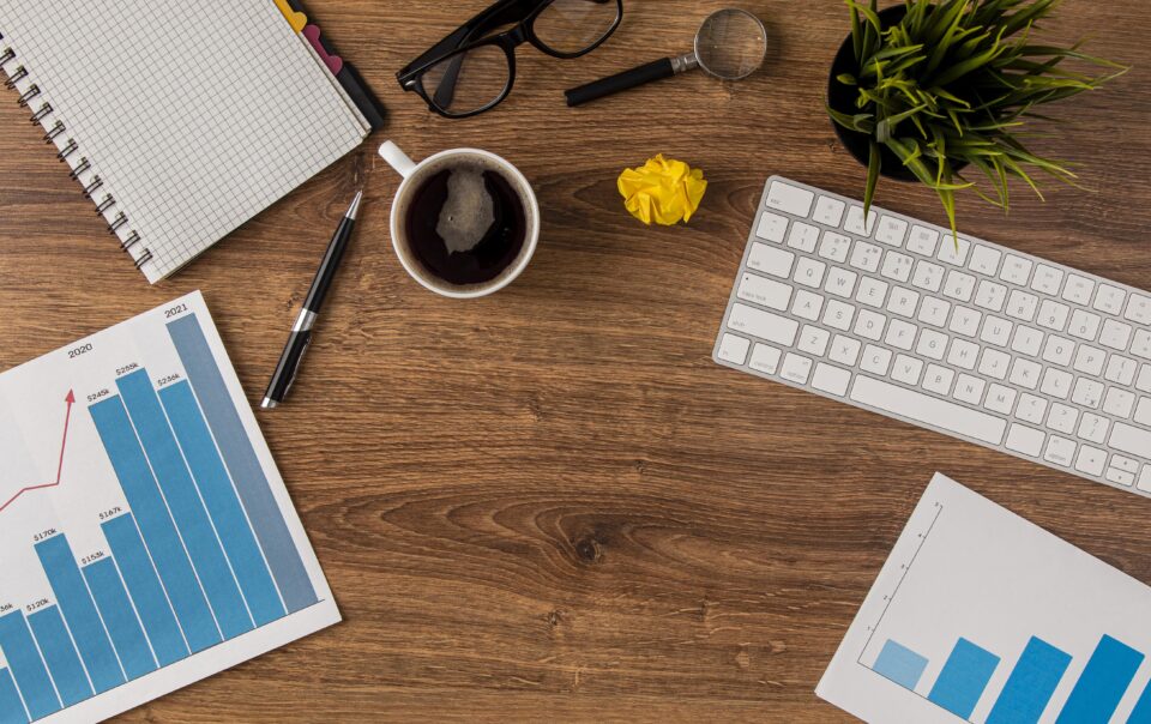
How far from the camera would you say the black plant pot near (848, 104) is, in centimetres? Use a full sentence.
Relative to the camera, the black plant pot near (848, 104) sits at a depth of 55.6 centimetres.
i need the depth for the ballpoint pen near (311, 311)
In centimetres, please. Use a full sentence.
The distance from the camera to the ballpoint pen near (311, 311) is 57.7 centimetres.
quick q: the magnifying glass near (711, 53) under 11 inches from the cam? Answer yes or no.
no
